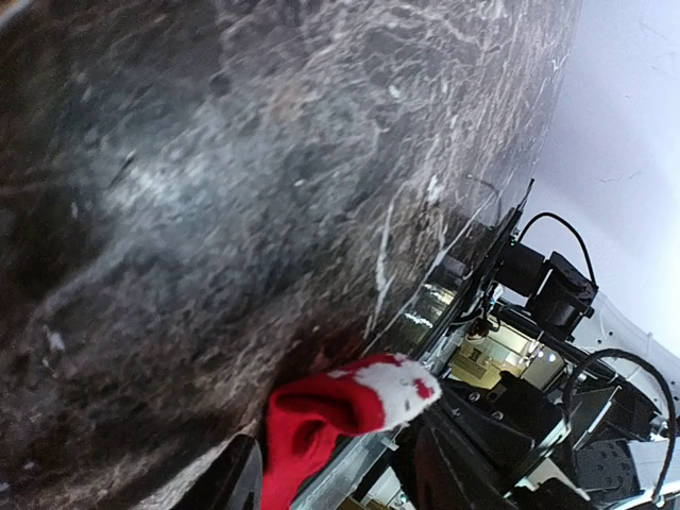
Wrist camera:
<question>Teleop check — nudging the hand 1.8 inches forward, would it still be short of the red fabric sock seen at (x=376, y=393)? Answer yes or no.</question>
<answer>no</answer>
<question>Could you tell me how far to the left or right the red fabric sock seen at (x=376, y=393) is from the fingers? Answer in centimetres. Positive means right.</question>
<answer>1.2</answer>
